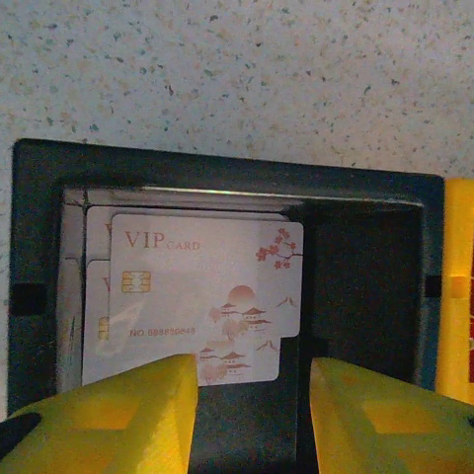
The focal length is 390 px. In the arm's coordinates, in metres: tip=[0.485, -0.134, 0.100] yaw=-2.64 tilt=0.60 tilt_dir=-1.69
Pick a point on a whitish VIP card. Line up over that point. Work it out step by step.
Whitish VIP card: at (194, 278)
Going straight down, the gripper lands at: (188, 317)
Error right in the picture ≈ 0.003 m
Error up in the picture ≈ 0.016 m
Picture right, in the arm's axes = (cos(yaw), sin(yaw)) = (cos(-2.64), sin(-2.64)) = (-0.877, -0.481)
Picture up, in the arm's axes = (-sin(yaw), cos(yaw)) = (0.481, -0.877)
Move = error right × picture right + error up × picture up = 0.003 × (-0.877, -0.481) + 0.016 × (0.481, -0.877) = (0.005, -0.015) m
Goal = tip + move = (0.485, -0.134) + (0.005, -0.015) = (0.490, -0.149) m
Length of the move = √(0.005² + (-0.015)²) = 0.016 m
Lined up before the move (within 0.02 m)? 0.016 < 0.02, so yes
